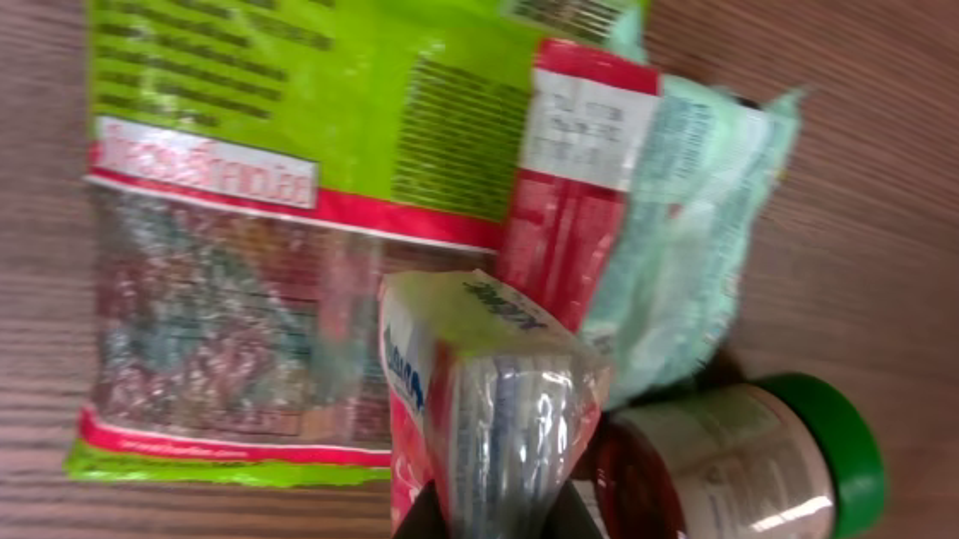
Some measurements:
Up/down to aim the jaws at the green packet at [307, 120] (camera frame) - up
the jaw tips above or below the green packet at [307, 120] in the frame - below
